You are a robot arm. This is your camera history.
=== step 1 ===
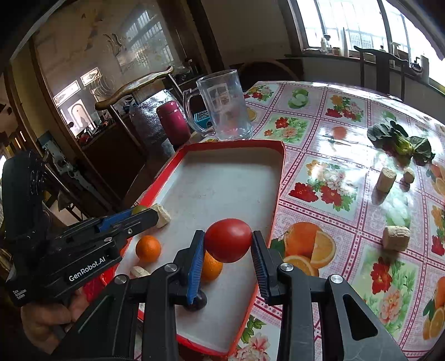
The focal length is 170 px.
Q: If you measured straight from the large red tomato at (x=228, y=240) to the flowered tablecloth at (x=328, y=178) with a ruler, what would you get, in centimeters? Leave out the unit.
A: 19.9
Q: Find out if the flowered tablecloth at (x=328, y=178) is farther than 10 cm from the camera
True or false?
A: True.
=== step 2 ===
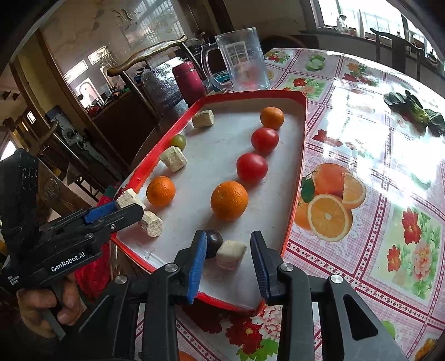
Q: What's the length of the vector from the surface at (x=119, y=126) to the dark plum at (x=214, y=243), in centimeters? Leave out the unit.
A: 116.4
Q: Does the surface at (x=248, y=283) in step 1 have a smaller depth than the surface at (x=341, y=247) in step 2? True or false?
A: False.
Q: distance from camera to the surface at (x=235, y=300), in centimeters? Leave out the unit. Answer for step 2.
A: 12.0
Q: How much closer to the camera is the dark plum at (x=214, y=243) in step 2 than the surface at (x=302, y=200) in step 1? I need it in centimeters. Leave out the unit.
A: 8.1
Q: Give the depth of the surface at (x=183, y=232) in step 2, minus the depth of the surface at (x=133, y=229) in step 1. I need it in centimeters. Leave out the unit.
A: 3.6
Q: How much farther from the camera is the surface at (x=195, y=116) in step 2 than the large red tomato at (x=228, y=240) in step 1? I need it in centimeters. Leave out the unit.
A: 16.8
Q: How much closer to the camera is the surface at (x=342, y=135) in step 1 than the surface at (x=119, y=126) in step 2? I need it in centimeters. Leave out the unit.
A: 66.1
